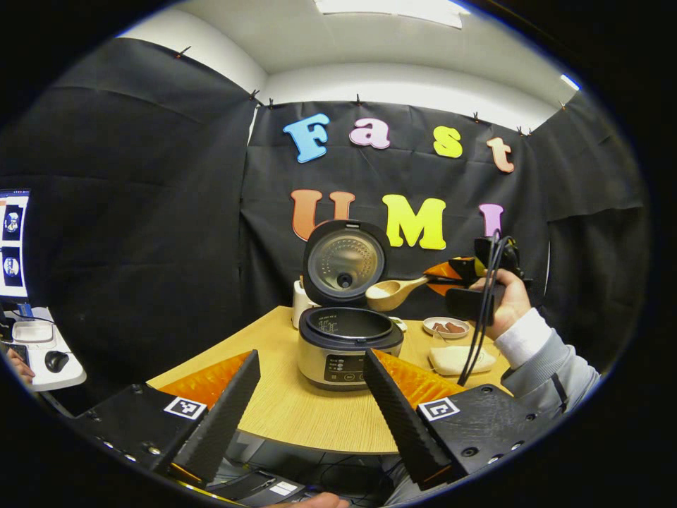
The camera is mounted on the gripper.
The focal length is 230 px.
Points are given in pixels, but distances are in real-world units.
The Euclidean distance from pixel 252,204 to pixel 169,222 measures 45cm.
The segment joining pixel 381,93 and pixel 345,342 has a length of 150cm.
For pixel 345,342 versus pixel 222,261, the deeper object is pixel 222,261.
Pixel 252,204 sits 103cm from the camera.
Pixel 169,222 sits 66cm from the camera.
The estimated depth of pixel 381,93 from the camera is 104cm.
